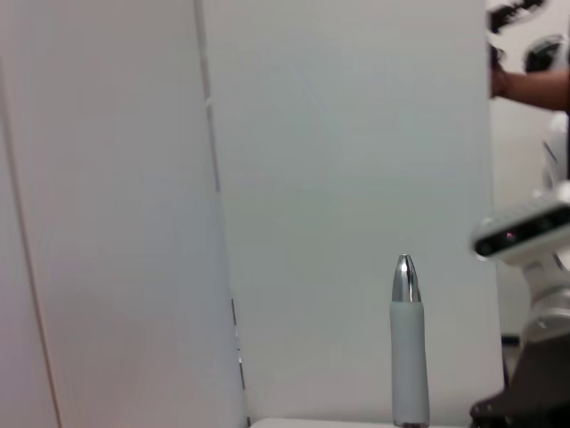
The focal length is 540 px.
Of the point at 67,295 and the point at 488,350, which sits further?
the point at 488,350

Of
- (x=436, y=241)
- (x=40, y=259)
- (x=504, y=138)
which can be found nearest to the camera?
(x=40, y=259)

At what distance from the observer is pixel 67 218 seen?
514 millimetres

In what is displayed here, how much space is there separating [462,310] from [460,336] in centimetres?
4.0

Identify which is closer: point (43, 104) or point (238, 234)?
point (43, 104)

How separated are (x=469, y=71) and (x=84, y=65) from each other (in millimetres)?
503

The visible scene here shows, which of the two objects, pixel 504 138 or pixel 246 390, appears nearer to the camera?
pixel 246 390

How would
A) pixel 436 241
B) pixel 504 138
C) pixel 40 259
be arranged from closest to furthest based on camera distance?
pixel 40 259, pixel 436 241, pixel 504 138

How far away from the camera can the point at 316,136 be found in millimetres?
803

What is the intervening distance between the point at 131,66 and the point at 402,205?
417mm

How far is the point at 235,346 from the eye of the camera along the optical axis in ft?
2.84

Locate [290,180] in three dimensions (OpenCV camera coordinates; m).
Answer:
(0.018, -0.054, 0.819)

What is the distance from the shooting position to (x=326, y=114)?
0.80 m

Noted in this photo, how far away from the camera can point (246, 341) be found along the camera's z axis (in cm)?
87.3

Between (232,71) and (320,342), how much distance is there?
0.44 metres

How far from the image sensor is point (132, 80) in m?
0.65

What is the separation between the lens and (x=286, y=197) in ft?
2.70

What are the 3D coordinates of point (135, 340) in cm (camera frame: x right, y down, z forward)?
(-15.8, 13.7, 60.2)

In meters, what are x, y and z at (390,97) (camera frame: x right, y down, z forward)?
(0.159, -0.169, 0.776)

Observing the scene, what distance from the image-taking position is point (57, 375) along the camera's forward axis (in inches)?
18.99

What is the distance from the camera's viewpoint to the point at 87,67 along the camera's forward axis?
56.7 centimetres

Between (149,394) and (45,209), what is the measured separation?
0.826ft

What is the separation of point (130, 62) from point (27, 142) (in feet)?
0.70
